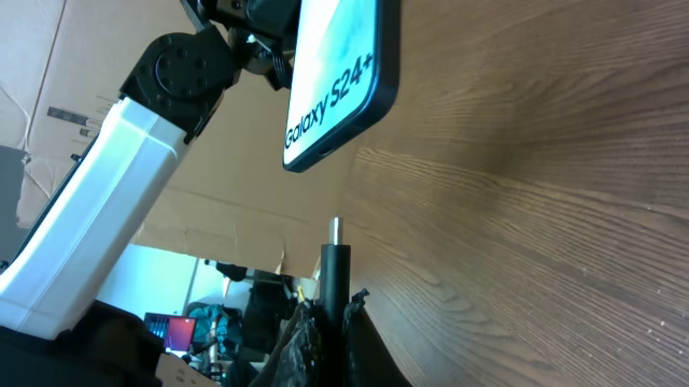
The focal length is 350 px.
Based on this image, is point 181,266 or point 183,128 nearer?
point 183,128

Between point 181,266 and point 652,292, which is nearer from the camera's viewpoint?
point 652,292

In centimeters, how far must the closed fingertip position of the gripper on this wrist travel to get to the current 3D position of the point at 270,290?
361.1

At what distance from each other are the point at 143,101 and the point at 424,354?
449 mm

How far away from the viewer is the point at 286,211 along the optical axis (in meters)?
0.870

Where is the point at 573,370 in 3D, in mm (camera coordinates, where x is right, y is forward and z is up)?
(202, 301, -156)

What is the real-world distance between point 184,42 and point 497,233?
14.85 inches

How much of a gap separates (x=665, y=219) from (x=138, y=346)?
0.439 m

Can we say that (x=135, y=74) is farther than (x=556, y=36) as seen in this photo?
No

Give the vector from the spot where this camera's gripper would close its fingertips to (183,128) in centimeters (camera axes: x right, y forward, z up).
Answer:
(-11.7, 16.3, 8.2)

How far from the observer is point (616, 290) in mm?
287

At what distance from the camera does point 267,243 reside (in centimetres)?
86.3

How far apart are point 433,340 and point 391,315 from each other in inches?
4.47

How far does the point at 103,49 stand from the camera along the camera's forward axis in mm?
705

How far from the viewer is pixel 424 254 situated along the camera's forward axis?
1.758 ft

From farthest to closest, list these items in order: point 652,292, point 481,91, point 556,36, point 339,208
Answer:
point 339,208
point 481,91
point 556,36
point 652,292

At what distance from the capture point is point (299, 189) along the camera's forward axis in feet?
2.868

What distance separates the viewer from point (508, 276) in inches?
15.21

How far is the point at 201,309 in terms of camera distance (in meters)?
3.426

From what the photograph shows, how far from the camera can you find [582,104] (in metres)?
0.359

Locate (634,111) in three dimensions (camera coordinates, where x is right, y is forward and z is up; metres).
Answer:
(0.263, 0.311, 0.073)

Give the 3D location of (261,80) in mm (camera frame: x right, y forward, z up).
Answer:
(-185, 804, 258)

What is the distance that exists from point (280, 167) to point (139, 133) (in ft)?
1.975

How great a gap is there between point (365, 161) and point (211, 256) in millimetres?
427

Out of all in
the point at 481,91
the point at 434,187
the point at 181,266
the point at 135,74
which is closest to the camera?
the point at 135,74

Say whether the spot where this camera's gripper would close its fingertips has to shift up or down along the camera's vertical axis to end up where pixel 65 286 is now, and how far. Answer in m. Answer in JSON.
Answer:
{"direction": "down", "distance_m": 0.033}

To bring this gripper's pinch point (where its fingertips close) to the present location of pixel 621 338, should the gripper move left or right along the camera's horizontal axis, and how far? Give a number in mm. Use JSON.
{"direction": "right", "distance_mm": 223}
